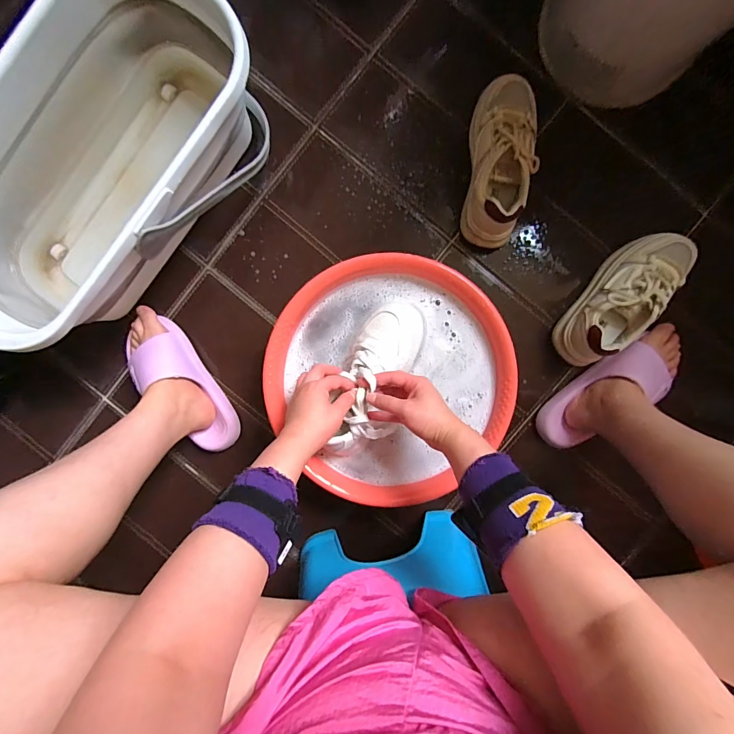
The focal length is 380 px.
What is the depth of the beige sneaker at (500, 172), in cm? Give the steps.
Edge pixels: (511, 74), (493, 249)
Real size across the line of sight ≈ 27.1 cm
Size in pixels = √((511 - 493)² + (249 - 74)²) = 176 px
Depth = focal length · real size / size in pixels = 380 · 27.1 / 176 = 58.5 cm
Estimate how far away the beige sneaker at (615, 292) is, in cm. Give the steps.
Edge pixels: (677, 234), (573, 366)
Real size across the line of sight ≈ 26.3 cm
Size in pixels = √((677 - 573)² + (366 - 234)²) = 168 px
Depth = focal length · real size / size in pixels = 380 · 26.3 / 168 = 59.5 cm
